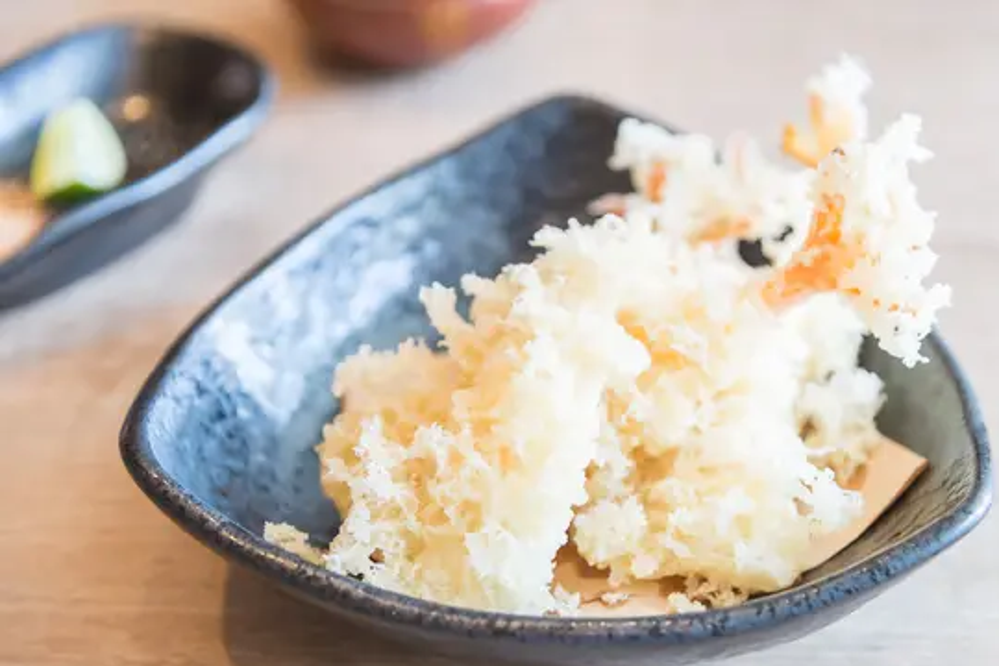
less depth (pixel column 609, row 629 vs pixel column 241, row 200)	pixel column 609, row 629
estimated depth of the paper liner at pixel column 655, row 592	33.3 centimetres
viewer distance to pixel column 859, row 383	35.6 centimetres
